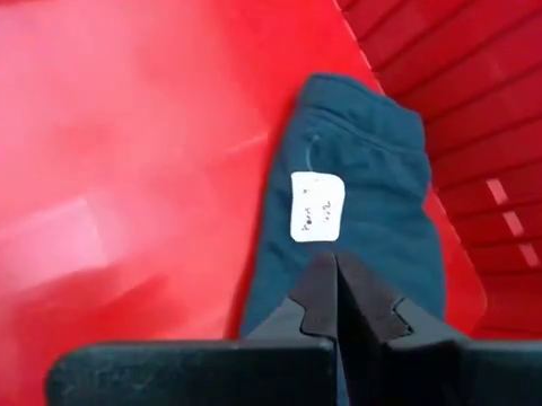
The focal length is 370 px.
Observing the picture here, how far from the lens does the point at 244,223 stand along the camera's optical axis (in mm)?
261

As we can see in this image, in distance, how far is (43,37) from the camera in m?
0.231

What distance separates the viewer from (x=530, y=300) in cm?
30.2

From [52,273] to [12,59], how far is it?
128 mm

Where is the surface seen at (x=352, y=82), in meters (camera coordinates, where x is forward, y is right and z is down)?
(0.276, 0.063, -0.092)

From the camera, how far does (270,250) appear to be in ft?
0.829

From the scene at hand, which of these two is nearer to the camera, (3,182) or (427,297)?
(3,182)

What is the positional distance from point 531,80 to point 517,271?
0.554ft

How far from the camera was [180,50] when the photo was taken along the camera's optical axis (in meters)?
0.263

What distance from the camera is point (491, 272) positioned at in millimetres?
328

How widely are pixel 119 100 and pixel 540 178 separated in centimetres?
30.0

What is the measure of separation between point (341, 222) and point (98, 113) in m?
0.180

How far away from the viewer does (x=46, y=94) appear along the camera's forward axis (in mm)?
227

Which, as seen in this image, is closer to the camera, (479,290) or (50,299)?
(50,299)

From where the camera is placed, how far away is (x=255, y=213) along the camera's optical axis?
265mm

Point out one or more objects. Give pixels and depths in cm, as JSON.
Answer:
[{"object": "dark garment", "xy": [363, 214], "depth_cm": 28.5}]

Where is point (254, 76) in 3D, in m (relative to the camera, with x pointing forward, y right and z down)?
(0.283, -0.012, -0.098)
